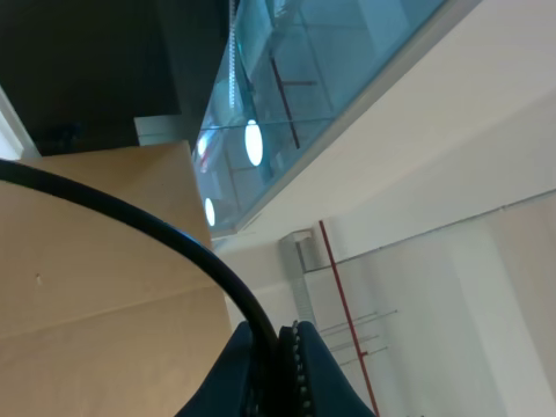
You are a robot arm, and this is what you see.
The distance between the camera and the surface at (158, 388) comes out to 0.88 m.
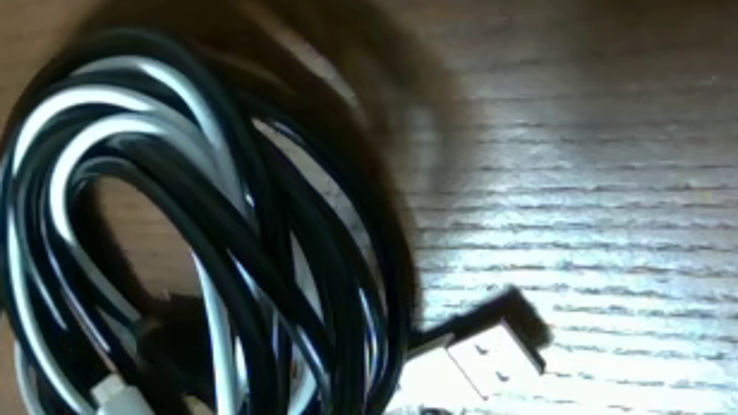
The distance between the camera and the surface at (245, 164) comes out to 0.11 m.
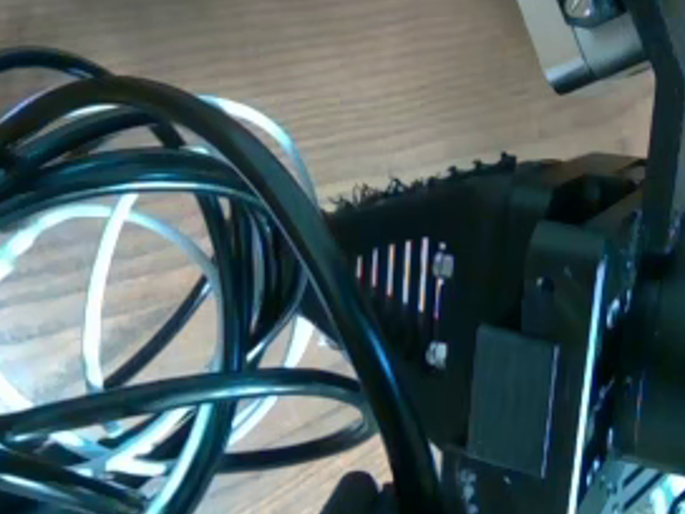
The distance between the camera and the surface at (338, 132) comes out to 0.36 m.
